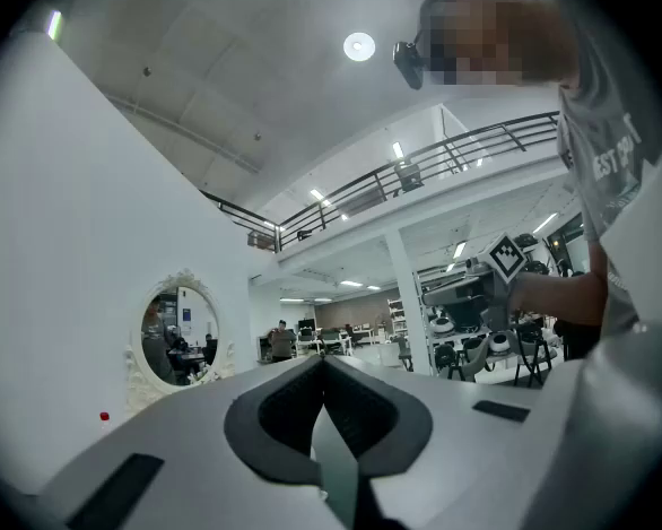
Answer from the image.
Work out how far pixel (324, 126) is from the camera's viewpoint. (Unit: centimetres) 334.4 cm.
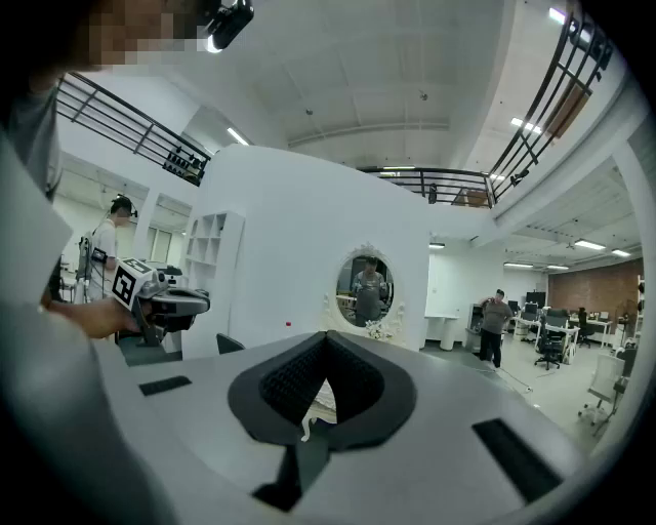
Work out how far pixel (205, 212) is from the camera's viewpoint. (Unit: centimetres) 220.9 cm.
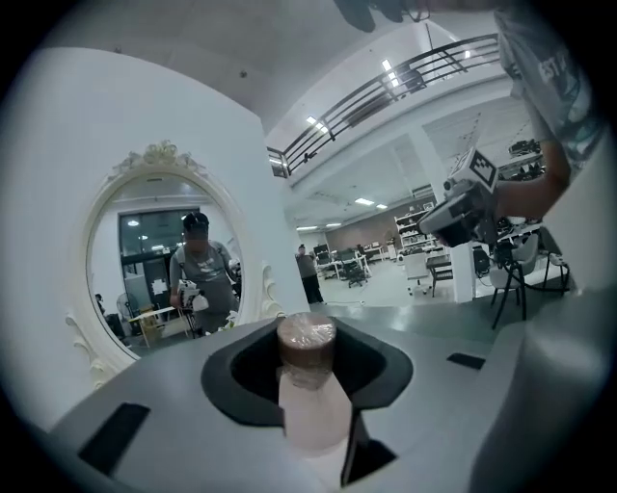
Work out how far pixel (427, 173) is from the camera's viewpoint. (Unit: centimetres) 138.1 cm.
